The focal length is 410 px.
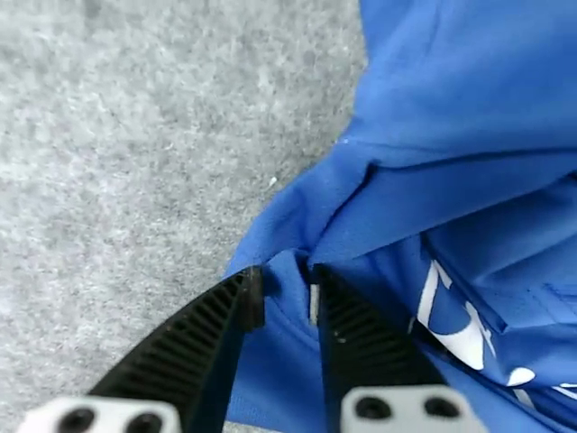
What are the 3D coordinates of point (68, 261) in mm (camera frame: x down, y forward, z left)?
(17, 148, 75)

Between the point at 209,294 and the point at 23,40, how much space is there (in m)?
0.091

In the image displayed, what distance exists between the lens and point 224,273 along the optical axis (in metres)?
0.150

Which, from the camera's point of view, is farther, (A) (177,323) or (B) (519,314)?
(B) (519,314)

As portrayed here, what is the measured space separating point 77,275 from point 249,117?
0.281 ft

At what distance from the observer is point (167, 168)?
13.4cm

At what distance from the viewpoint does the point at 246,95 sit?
0.126 metres

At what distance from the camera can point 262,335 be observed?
137 mm

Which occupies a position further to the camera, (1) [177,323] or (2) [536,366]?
(2) [536,366]

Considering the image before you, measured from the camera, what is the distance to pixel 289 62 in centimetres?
12.3

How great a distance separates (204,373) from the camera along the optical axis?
88mm

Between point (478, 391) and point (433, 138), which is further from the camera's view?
point (478, 391)

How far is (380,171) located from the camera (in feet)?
0.405

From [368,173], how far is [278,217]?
1.23 inches

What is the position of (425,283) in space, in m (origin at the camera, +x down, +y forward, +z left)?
(0.023, 0.133, -0.048)

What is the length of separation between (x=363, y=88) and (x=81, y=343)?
142 mm

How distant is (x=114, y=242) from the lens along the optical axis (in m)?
0.145

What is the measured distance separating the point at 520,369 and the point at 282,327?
8.1 cm

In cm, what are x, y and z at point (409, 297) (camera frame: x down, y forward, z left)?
(2.8, 13.4, -4.3)

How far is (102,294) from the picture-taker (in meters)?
0.154
